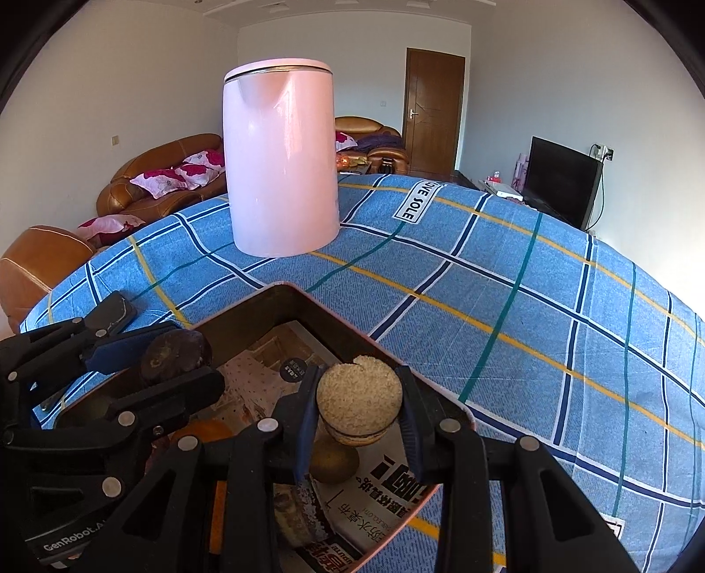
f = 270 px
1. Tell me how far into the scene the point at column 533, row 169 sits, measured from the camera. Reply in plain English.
The depth is 1.466 m.
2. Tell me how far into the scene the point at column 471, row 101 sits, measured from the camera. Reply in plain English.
The depth is 2.852 m.
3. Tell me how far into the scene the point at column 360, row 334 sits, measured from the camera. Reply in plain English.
The depth is 0.143 m.
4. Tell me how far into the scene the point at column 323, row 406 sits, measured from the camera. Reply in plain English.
The depth is 0.097 m.
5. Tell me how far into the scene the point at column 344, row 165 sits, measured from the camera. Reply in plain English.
The depth is 2.219 m.
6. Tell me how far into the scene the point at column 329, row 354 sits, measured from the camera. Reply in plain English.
The depth is 0.183 m.
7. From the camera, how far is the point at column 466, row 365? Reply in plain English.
Close to 0.181 m.
